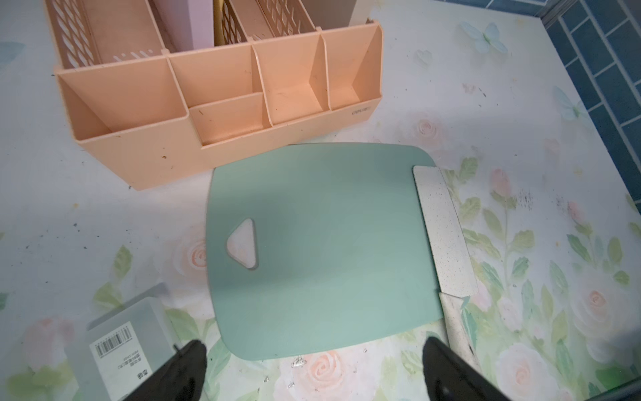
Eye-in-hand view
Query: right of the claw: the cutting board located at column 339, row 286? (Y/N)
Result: Y.
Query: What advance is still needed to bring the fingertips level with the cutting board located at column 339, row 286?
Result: The forward distance from the fingertips along the gripper's axis to the cutting board located at column 339, row 286 is 5.6 in.
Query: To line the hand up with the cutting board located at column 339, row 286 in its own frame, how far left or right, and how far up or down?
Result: To line the gripper up with the cutting board located at column 339, row 286 in its own frame, it should move 1.1 in right and 4.6 in down.
